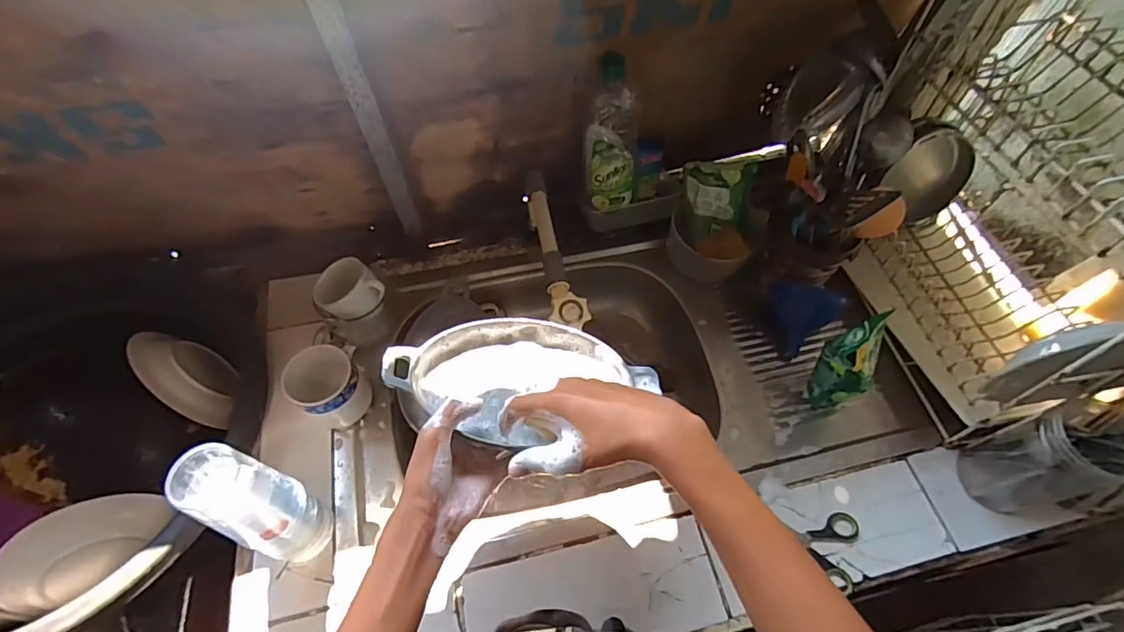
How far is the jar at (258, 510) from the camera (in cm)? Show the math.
Opposite edges: (172, 465), (329, 543)
Real span ≈ 18.4 cm
Span in the image = √((329 − 172)² + (543 − 465)²) = 175 px
Focal length ≈ 520 px
Distance = focal length × real span / span in the image = 520 × 18.4 / 175 = 54.7 cm
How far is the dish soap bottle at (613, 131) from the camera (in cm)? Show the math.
Opposite edges: (610, 50), (610, 210)
Real span ≈ 22.8 cm
Span in the image = 210 − 50 = 160 px
Distance = focal length × real span / span in the image = 520 × 22.8 / 160 = 74.1 cm
